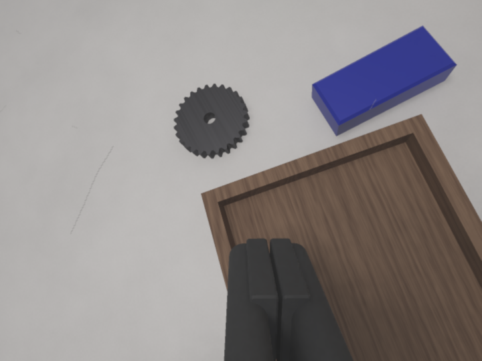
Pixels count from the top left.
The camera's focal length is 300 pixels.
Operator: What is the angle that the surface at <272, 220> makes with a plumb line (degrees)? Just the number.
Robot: 90
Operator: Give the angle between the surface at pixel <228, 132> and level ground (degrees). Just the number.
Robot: 0
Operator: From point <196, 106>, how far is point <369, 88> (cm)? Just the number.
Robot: 8.7
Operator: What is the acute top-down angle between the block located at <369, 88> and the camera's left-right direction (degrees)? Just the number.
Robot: 25
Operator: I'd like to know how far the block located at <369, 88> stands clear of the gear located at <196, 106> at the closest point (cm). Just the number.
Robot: 3.4
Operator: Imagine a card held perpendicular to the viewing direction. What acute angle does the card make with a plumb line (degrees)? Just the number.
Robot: 71
